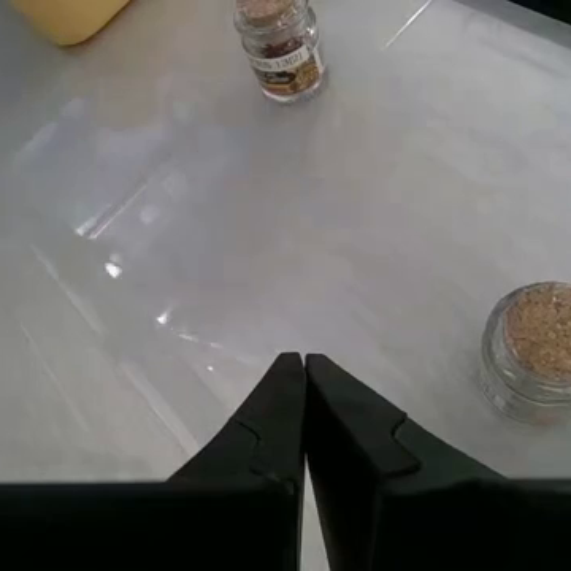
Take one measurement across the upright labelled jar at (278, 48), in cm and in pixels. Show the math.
True size ≈ 3.8 cm
Edge pixels: (246, 54), (317, 42)
Size in pixels = √((317 - 246)² + (54 - 42)²) = 72 px
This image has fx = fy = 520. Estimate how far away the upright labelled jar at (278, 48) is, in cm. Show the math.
Distance from the camera = focal length · true size / size in pixels = 520 · 3.8 / 72 = 27.4 cm
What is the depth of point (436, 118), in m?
0.27
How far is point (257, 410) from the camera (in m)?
0.08
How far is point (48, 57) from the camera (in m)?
0.40
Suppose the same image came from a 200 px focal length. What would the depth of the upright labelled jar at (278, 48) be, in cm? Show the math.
Distance from the camera = focal length · true size / size in pixels = 200 · 3.8 / 72 = 10.6 cm
